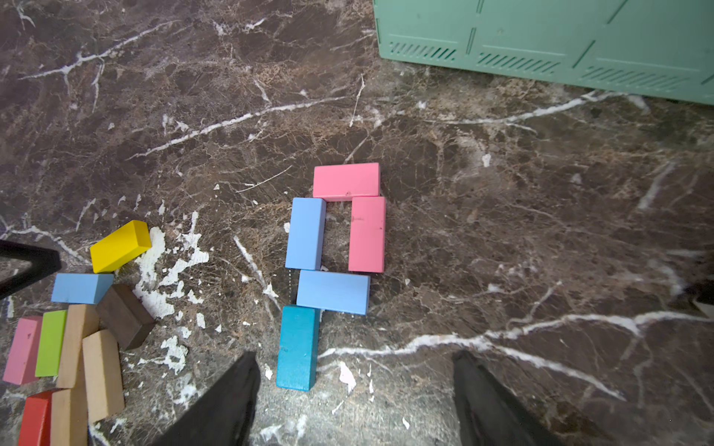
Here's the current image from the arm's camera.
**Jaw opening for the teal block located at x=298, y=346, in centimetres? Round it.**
Something like 3 cm.

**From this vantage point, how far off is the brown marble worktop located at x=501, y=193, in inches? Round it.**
About 8 in.

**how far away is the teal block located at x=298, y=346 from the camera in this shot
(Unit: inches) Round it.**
About 8 in from the camera.

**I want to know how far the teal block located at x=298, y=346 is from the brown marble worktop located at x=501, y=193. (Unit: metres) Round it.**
My estimate is 0.21 m.

